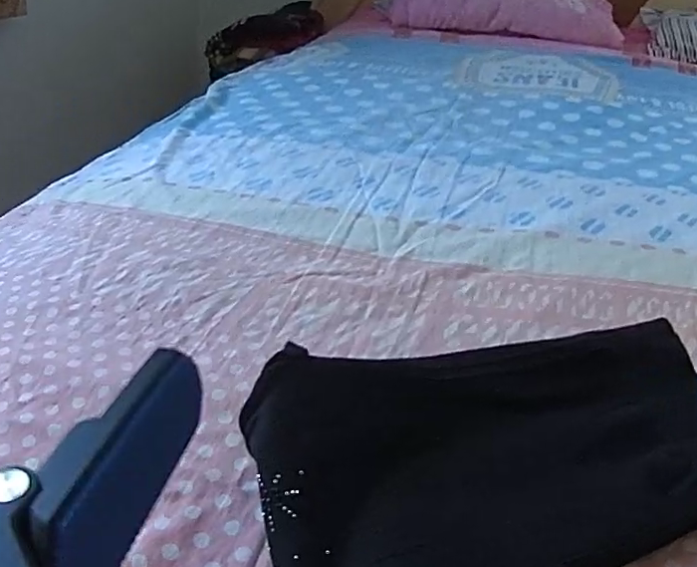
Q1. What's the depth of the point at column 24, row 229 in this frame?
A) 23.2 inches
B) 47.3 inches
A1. A

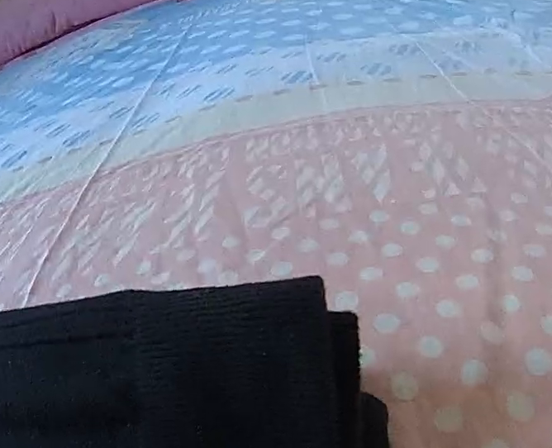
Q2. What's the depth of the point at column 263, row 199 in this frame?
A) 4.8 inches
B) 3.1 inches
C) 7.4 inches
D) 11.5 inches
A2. D

